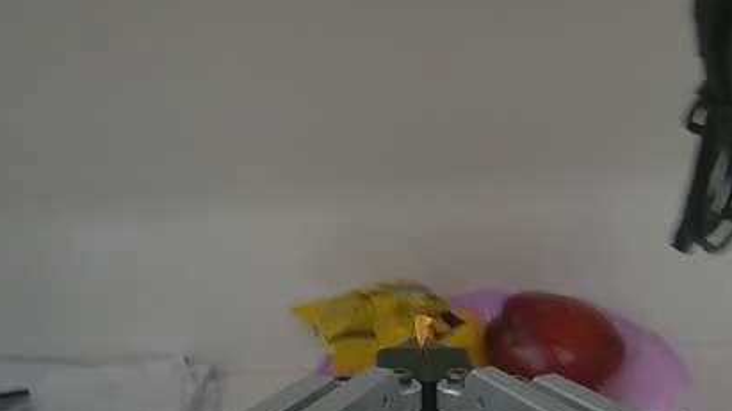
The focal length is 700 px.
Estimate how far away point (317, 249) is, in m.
0.522
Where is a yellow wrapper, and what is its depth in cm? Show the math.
Location: (374, 317)
Opposite edges: (314, 334), (479, 318)
Apparent size = √((479 − 314)² + (334 − 318)²) = 166 px
Physical size ≈ 10.2 cm
Distance = focal length × physical size / apparent size = 700 × 10.2 / 166 = 43.0 cm
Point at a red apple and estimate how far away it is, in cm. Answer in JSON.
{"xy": [554, 335], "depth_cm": 42.0}
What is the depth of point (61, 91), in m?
0.490
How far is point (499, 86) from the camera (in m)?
0.490
